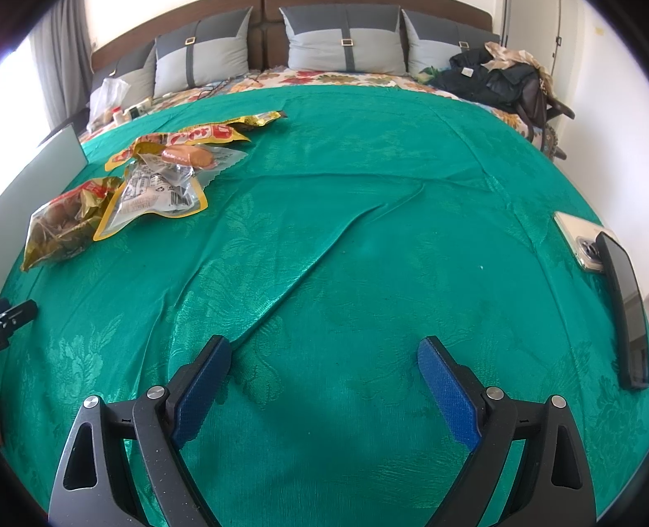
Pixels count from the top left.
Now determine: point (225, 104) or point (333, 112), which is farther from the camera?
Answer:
Point (225, 104)
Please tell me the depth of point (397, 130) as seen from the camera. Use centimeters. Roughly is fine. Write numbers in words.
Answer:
Twenty-seven centimetres
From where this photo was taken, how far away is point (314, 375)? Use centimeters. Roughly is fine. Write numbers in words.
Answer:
Eleven centimetres
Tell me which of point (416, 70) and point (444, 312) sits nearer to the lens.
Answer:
Point (444, 312)
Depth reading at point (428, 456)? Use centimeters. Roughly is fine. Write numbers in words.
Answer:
Eight centimetres
